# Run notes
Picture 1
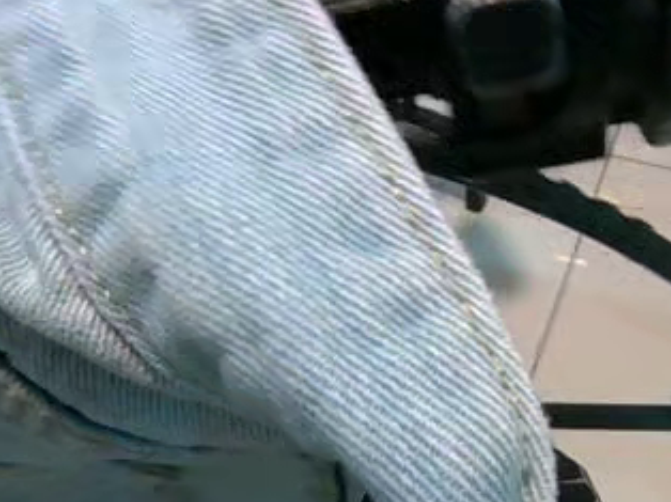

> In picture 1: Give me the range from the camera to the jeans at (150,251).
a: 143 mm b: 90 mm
b: 90 mm
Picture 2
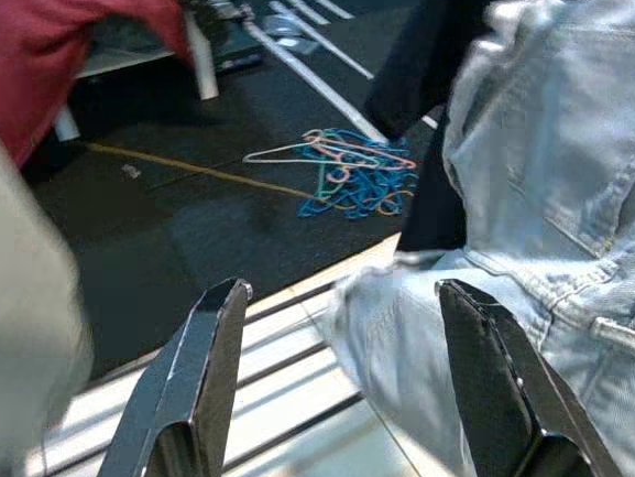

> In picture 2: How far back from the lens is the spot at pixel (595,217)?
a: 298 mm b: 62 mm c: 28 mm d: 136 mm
a: 298 mm
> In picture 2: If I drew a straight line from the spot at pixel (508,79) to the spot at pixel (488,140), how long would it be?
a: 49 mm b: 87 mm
a: 49 mm
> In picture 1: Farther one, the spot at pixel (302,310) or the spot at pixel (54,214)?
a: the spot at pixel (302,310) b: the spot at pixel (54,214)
b: the spot at pixel (54,214)
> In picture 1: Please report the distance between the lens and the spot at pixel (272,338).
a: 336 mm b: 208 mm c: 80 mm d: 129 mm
c: 80 mm
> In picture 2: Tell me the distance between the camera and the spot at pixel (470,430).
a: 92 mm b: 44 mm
a: 92 mm
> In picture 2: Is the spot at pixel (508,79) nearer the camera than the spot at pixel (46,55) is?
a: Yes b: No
a: Yes
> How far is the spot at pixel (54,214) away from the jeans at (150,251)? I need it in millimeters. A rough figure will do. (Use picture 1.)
17 mm
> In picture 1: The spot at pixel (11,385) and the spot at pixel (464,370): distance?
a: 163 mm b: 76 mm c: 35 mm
b: 76 mm
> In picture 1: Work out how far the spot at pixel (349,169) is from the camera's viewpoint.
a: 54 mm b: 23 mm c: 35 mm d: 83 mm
d: 83 mm
